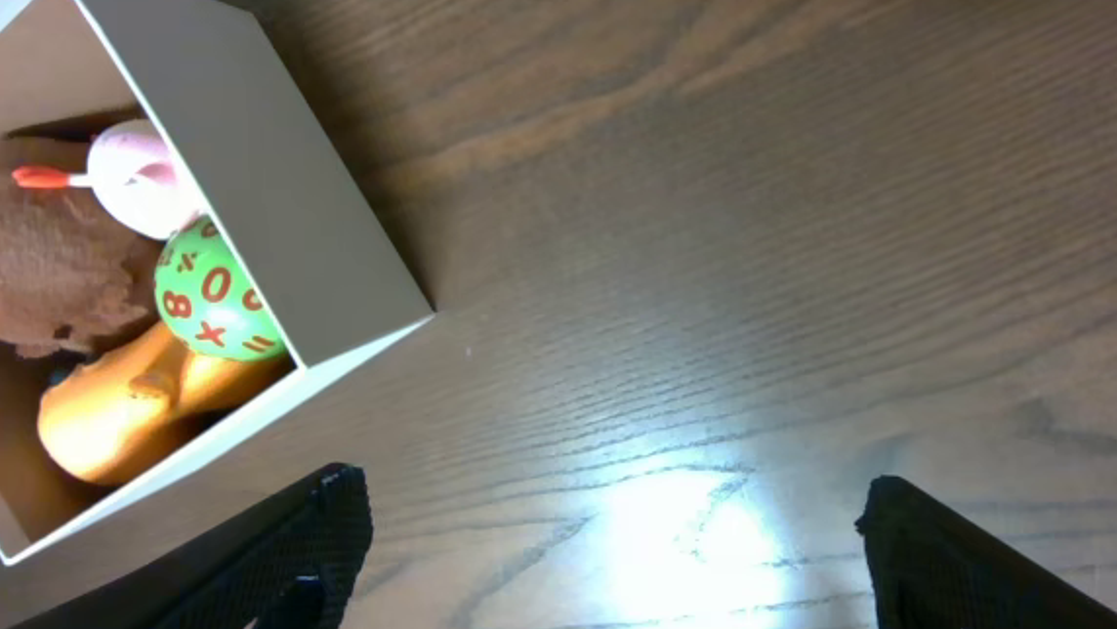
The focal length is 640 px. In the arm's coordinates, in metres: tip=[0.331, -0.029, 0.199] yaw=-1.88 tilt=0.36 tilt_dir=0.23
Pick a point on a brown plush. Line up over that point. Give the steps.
Brown plush: pixel (73, 262)
Where the gripper would land: (698, 310)
Error right in the image ≈ -0.286 m
Error up in the image ≈ 0.022 m
Image right, in the arm's axes = (cos(yaw), sin(yaw)) = (cos(-1.88), sin(-1.88)) = (-0.304, -0.953)
Image up, in the arm's axes = (-sin(yaw), cos(yaw)) = (0.953, -0.304)
Move = error right * image right + error up * image up = -0.286 * (-0.304, -0.953) + 0.022 * (0.953, -0.304) = (0.108, 0.266) m
Goal = tip + move = (0.331, -0.029) + (0.108, 0.266) = (0.439, 0.237) m
Length of the move = sqrt(0.108^2 + 0.266^2) = 0.287 m
Already lined up (within 0.02 m)? 0.287 >= 0.02, so no
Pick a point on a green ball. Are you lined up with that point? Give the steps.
Green ball: pixel (211, 309)
Where the gripper would land: (698, 310)
Error right in the image ≈ -0.191 m
Error up in the image ≈ 0.006 m
Image right, in the arm's axes = (cos(yaw), sin(yaw)) = (cos(-1.88), sin(-1.88)) = (-0.304, -0.953)
Image up, in the arm's axes = (-sin(yaw), cos(yaw)) = (0.953, -0.304)
Move = error right * image right + error up * image up = -0.191 * (-0.304, -0.953) + 0.006 * (0.953, -0.304) = (0.064, 0.180) m
Goal = tip + move = (0.331, -0.029) + (0.064, 0.180) = (0.395, 0.151) m
Length of the move = sqrt(0.064^2 + 0.180^2) = 0.191 m
Lined up (within 0.02 m)? 0.191 >= 0.02, so no
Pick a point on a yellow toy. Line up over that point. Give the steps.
Yellow toy: pixel (112, 411)
Where the gripper would land: (698, 310)
Error right in the image ≈ -0.267 m
Error up in the image ≈ -0.046 m
Image right, in the arm's axes = (cos(yaw), sin(yaw)) = (cos(-1.88), sin(-1.88)) = (-0.304, -0.953)
Image up, in the arm's axes = (-sin(yaw), cos(yaw)) = (0.953, -0.304)
Move = error right * image right + error up * image up = -0.267 * (-0.304, -0.953) + (-0.046) * (0.953, -0.304) = (0.037, 0.268) m
Goal = tip + move = (0.331, -0.029) + (0.037, 0.268) = (0.368, 0.239) m
Length of the move = sqrt(0.037^2 + 0.268^2) = 0.271 m
Already lined up (within 0.02 m)? 0.271 >= 0.02, so no
